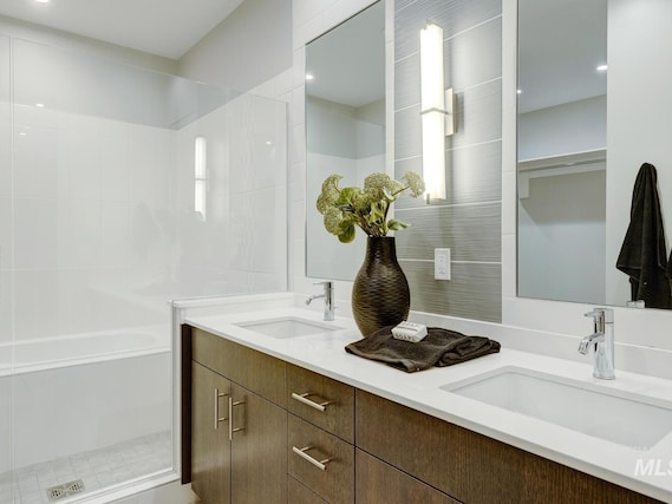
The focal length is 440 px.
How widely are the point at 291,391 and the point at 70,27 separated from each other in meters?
3.18

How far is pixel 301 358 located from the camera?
1.24 metres

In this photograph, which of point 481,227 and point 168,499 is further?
point 168,499

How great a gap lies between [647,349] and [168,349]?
190cm

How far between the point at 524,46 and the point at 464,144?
339 mm

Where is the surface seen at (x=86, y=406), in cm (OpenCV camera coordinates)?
(-114, 71, 203)

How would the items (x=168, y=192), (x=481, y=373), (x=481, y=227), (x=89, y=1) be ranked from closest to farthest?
(x=481, y=373) < (x=481, y=227) < (x=168, y=192) < (x=89, y=1)

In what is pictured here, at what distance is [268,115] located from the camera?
239 cm

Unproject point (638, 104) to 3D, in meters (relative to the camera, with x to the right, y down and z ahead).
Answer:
(0.79, -0.38, 1.13)

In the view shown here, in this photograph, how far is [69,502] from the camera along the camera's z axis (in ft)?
5.91

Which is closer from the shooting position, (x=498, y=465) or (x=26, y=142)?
(x=498, y=465)

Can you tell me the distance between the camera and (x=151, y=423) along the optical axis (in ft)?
6.87

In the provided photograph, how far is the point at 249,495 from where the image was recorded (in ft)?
4.94

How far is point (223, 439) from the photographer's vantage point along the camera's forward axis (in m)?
1.68

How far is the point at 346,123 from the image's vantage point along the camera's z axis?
203 centimetres

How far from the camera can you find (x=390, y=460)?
96 cm

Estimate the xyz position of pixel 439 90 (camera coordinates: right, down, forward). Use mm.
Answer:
(369, -574, 1555)

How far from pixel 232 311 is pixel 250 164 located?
809 millimetres

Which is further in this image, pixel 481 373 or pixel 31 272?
pixel 31 272

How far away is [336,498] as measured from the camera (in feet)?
3.67

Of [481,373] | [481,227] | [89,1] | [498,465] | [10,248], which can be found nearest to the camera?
[498,465]

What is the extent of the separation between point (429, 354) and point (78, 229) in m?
1.67

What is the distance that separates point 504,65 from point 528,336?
85 centimetres
